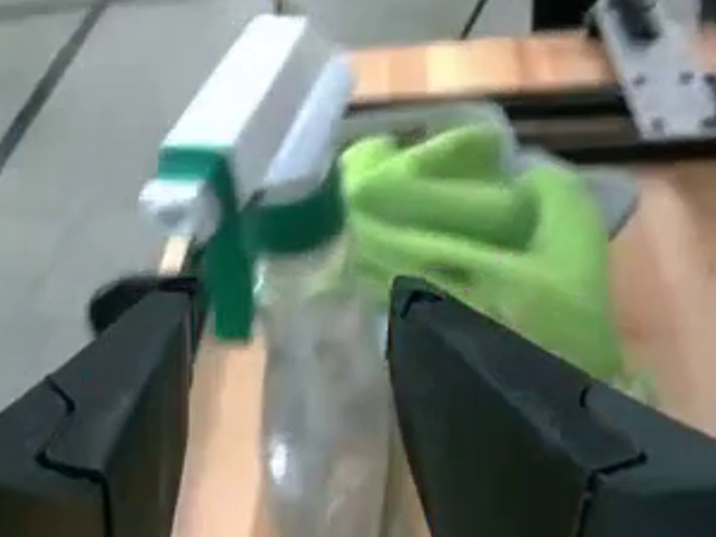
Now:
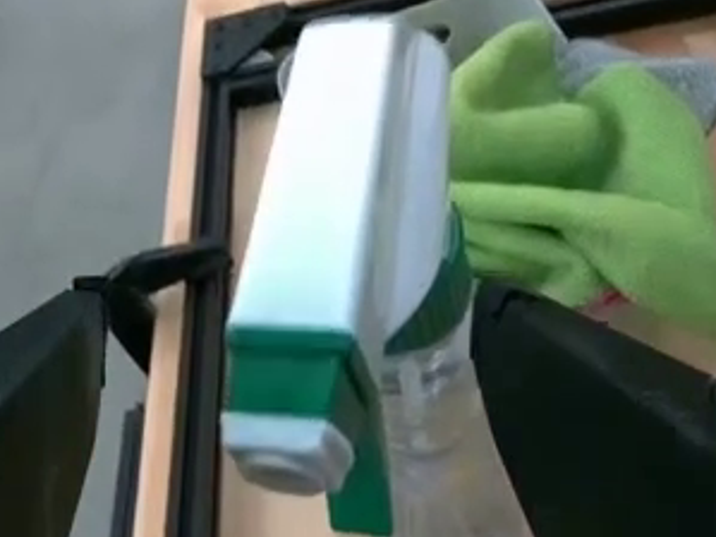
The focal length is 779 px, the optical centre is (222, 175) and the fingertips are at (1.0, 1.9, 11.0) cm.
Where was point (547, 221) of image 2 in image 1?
[459, 263]
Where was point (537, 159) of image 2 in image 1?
[465, 218]
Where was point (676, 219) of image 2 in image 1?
[562, 279]
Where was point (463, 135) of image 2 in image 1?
[406, 190]
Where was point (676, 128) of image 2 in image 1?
[580, 216]
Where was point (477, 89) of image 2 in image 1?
[429, 161]
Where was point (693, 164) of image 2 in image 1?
[584, 243]
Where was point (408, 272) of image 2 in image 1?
[291, 157]
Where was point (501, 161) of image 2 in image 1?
[436, 216]
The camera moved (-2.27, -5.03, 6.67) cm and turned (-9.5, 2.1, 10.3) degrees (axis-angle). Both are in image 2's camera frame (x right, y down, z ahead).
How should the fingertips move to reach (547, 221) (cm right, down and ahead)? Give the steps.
Match in image 1: (459, 263)
Lens distortion: small
Corrected for the turn = (459, 263) rotated by (9.5, -2.1, -10.3) degrees = (428, 93)
Parallax in y = 93 - 221 = -128 px
Pixels from centre = 93 - 175 = -82 px
Depth = (focal length * move down - pixels from centre * move ahead) / parallax = (779 * (-5.03) - (-82) * 6.67) / (-128) = (-3918.37 - (-546.94)) / (-128) = -3371.43 / (-128) = 26.3 cm
Right of the camera = (x - centre x) * depth / focal length = (547 - 222) * 26.3 / 779 = 11.0 cm
Down from the camera = (y - centre y) * depth / focal length = (221 - 175) * 26.3 / 779 = 1.6 cm
From the fingertips = (right, down, depth) - fingertips = (11.0, 1.6, 26.3) - (1.0, 1.9, 11.0) = (10.0, -0.3, 15.3) cm
Between the fingers? no
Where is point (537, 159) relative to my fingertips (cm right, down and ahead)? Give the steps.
Match in image 1: (465, 218)
Lens distortion: small
Corrected for the turn = (465, 218) rotated by (9.5, -2.1, -10.3) degrees = (428, 48)
Parallax in y = 48 - 159 = -111 px
Pixels from centre = 48 - 175 = -127 px
Depth = (focal length * move down - pixels from centre * move ahead) / parallax = (779 * (-5.03) - (-127) * 6.67) / (-111) = (-3918.37 - (-847.09)) / (-111) = -3071.28 / (-111) = 27.7 cm
Right of the camera = (x - centre x) * depth / focal length = (537 - 222) * 27.7 / 779 = 11.2 cm
Down from the camera = (y - centre y) * depth / focal length = (159 - 175) * 27.7 / 779 = -0.6 cm
From the fingertips = (right, down, depth) - fingertips = (11.2, -0.6, 27.7) - (1.0, 1.9, 11.0) = (10.2, -2.5, 16.7) cm
Between the fingers? no
